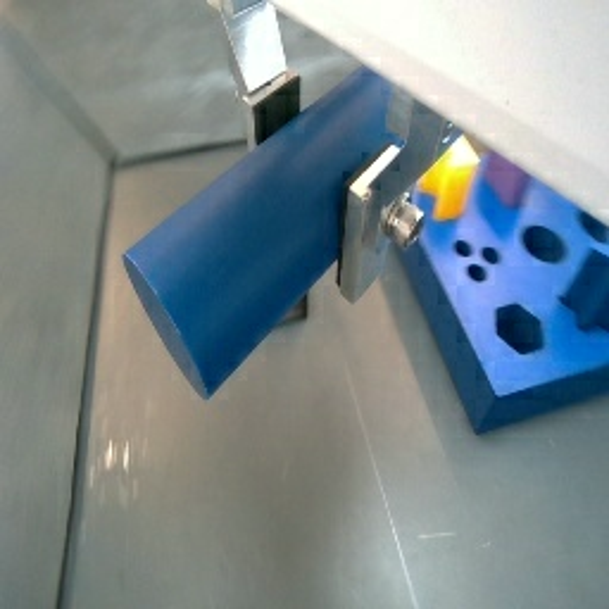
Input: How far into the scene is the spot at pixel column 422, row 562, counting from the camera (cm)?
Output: 27.7
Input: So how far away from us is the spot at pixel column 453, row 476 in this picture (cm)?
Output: 30.9
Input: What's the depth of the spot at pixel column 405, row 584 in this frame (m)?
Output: 0.270
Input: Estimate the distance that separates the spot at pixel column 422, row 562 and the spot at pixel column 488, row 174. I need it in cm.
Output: 31.8
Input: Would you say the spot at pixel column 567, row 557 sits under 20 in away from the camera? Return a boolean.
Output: True
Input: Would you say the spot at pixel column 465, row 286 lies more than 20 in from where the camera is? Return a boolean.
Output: False
